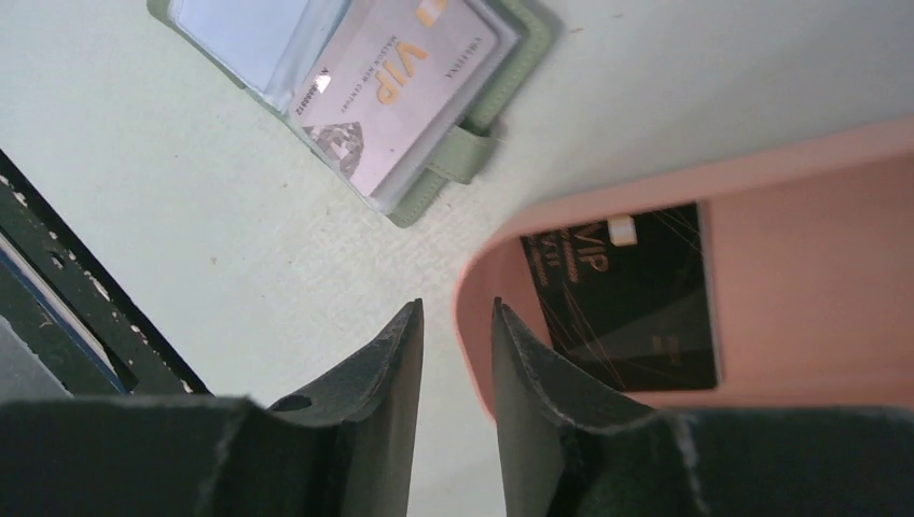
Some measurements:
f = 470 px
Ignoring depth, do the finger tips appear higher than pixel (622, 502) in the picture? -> Yes
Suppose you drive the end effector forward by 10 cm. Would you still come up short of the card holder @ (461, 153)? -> No
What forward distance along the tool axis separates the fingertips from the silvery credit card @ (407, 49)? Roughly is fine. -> 9 cm
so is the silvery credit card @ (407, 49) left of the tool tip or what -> Yes
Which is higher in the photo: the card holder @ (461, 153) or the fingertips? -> The card holder @ (461, 153)
